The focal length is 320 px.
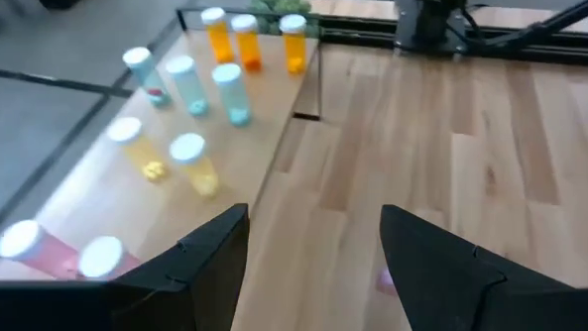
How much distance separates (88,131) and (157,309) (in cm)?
205.2

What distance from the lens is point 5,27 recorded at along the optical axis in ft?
8.298

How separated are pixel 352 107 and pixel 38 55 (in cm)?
265.9

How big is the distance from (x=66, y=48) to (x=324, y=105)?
2533 millimetres

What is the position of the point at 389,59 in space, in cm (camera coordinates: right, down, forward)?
(18.2, -20.1, 61.2)

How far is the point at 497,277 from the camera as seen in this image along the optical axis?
6.2cm

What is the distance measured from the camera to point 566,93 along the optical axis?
20.57 inches

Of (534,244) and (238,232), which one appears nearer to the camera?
(238,232)

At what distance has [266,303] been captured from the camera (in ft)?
1.218

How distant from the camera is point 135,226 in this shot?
0.906 feet

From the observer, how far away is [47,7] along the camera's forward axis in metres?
2.670

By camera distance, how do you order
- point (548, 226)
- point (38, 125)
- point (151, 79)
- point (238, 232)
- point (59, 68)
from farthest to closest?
point (59, 68) → point (38, 125) → point (548, 226) → point (151, 79) → point (238, 232)

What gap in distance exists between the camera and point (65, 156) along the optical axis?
1.657m

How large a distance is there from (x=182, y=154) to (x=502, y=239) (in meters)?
0.383

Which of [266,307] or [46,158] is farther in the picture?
[46,158]

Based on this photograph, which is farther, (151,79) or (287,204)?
(287,204)

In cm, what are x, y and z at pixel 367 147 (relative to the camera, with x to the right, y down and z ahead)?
(11.2, -2.8, 49.3)

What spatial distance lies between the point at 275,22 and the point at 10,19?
10.758ft

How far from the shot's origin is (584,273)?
36.1 centimetres

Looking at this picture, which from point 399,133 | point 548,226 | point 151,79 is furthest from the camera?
point 399,133

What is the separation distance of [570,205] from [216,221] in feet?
1.622

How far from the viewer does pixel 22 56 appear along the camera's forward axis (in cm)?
225.8

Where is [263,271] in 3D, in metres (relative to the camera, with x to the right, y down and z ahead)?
(-0.038, 0.130, 0.394)
